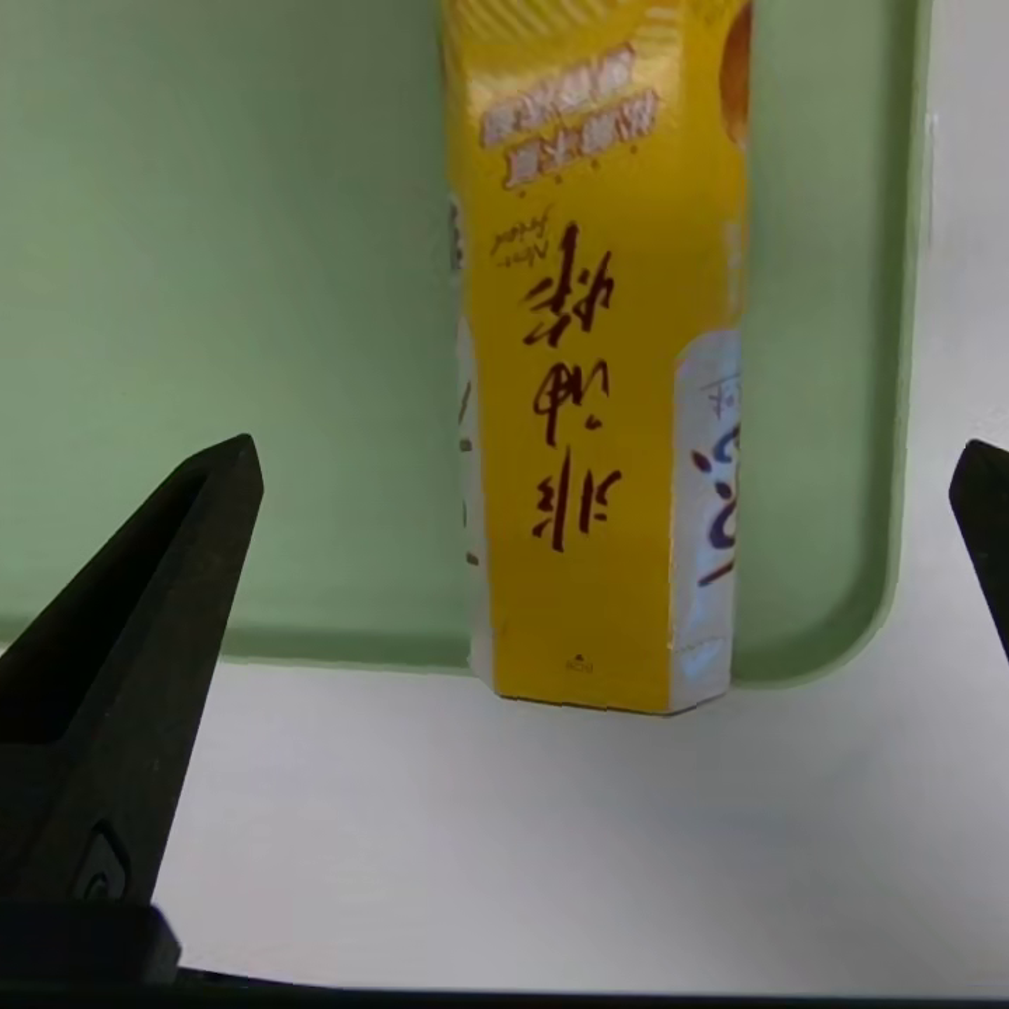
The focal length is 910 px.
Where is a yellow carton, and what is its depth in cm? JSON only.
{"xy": [594, 81], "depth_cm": 16.2}
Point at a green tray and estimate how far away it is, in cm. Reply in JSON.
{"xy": [34, 233], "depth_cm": 26.4}
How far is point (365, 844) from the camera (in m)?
0.308
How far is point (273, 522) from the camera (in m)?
0.276
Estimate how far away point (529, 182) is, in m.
0.170
